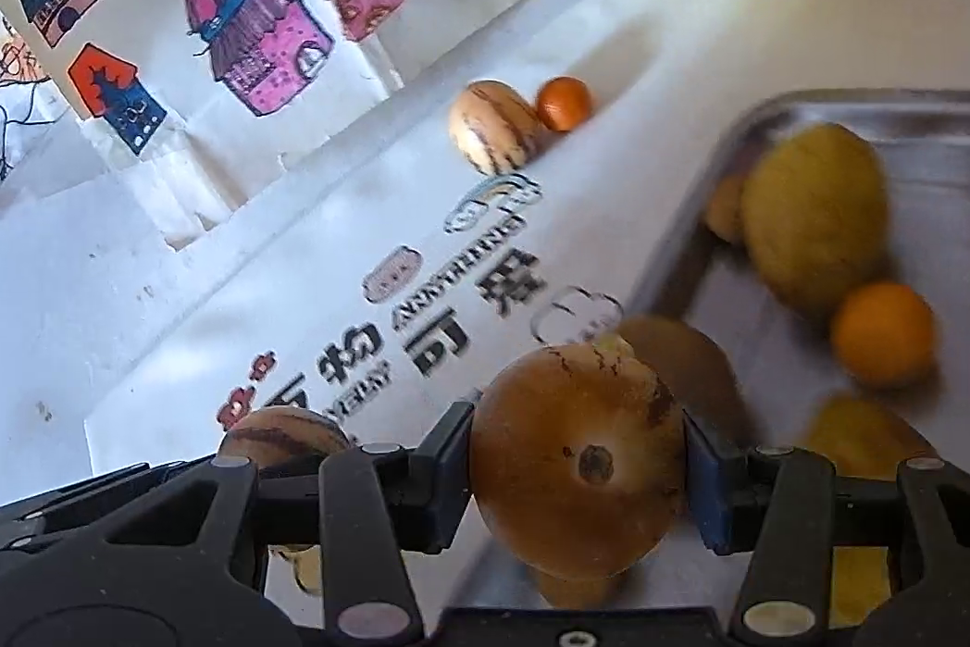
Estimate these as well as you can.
Cutting a taut straight cable from the camera to each object, which object, the tan round fruit at pixel (578, 429) or the brown round fruit at pixel (675, 350), gets the longer cable?
=> The brown round fruit
Which way does the brown round fruit at pixel (675, 350) travel if it's shoved outward, away from the photo's middle, left or right?
=> Right
If the camera image were flipped horizontally, on which side of the tan round fruit at pixel (578, 429) would the yellow-green fruit at pixel (814, 204) appear, right or left?
=> Left
Sliding the camera sideways to get the brown round fruit at pixel (675, 350) out of the shot quickest, which way should it move, left or right?
=> Left
In standard image pixel coordinates, would the check x(the tan round fruit at pixel (578, 429)) < x(the yellow-green fruit at pixel (814, 204)) pass?
=> Yes
